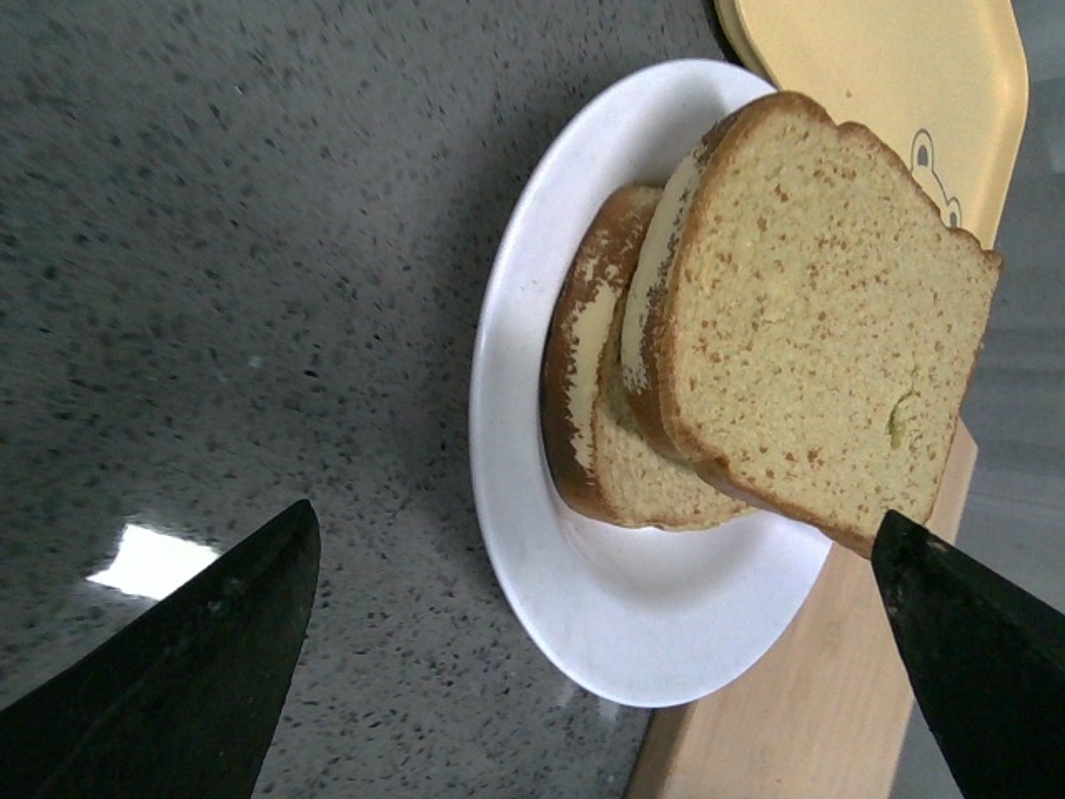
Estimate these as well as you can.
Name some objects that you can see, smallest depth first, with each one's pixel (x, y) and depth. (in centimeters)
1. bread slice: [806, 327]; 17.6 cm
2. bread slice: [601, 465]; 18.2 cm
3. white plate: [649, 618]; 21.1 cm
4. wooden cutting board: [824, 713]; 32.1 cm
5. yellow plastic tray: [942, 84]; 38.8 cm

